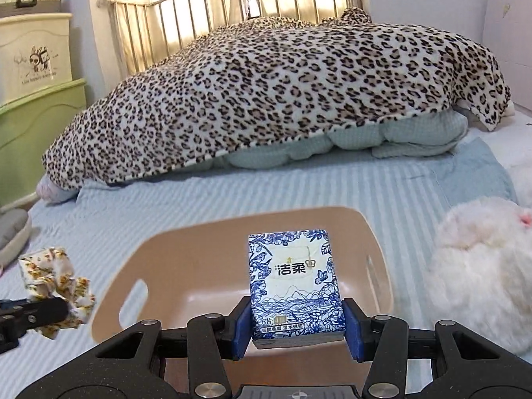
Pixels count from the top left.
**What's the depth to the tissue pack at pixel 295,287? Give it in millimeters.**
Approximately 135 millimeters.

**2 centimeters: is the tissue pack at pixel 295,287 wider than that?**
Yes.

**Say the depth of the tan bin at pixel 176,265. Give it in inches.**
Approximately 16.0 inches.

